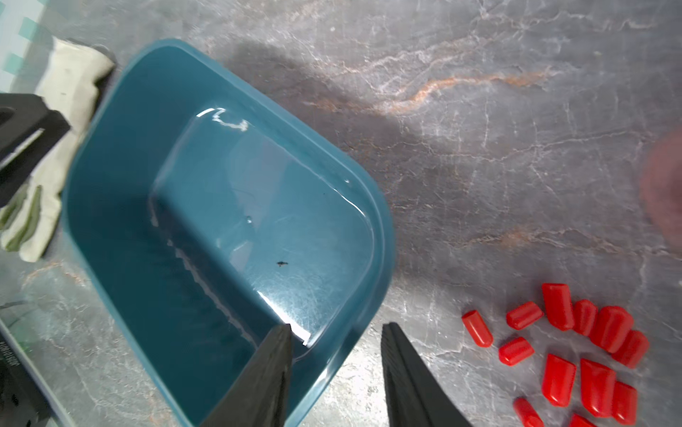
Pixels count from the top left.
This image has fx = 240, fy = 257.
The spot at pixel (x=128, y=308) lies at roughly 0.162 meters from the camera.
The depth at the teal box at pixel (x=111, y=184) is 0.210 meters.
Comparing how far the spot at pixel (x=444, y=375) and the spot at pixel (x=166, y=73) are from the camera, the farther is the spot at pixel (x=166, y=73).
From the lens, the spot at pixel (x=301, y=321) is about 0.182 meters away.
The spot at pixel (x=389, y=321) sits 0.168 meters from the camera.
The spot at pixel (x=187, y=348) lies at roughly 0.164 meters from the camera.
